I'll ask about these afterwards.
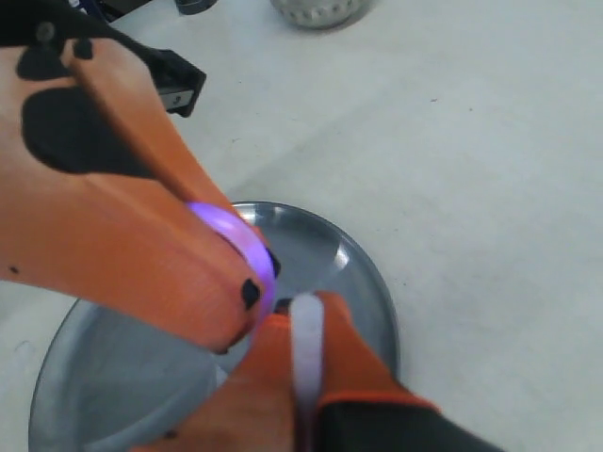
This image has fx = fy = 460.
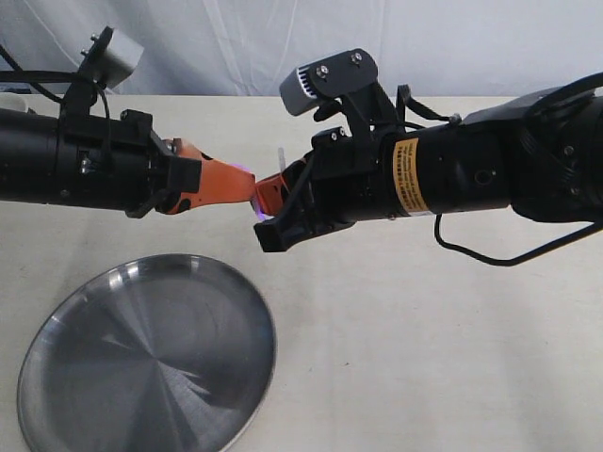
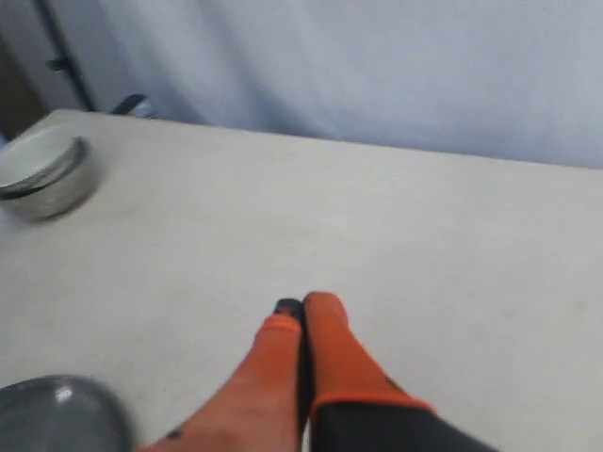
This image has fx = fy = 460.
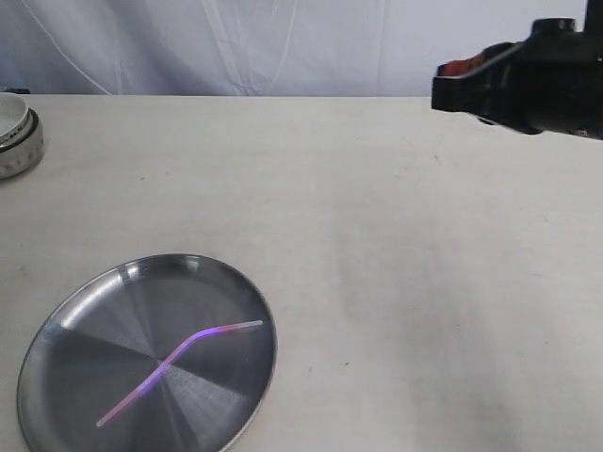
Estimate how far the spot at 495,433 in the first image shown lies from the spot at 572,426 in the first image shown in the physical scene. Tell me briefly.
About 38 mm, straight-line.

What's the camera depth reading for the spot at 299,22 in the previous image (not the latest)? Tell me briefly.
Close to 537 mm.

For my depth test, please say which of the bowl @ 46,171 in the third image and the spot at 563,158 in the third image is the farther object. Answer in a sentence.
I think the bowl @ 46,171 in the third image.

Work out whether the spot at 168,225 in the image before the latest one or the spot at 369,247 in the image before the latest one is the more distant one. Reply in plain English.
the spot at 168,225 in the image before the latest one

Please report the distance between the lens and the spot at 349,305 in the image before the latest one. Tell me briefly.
About 432 mm from the camera.

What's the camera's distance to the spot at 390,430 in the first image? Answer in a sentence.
The depth is 65 mm.

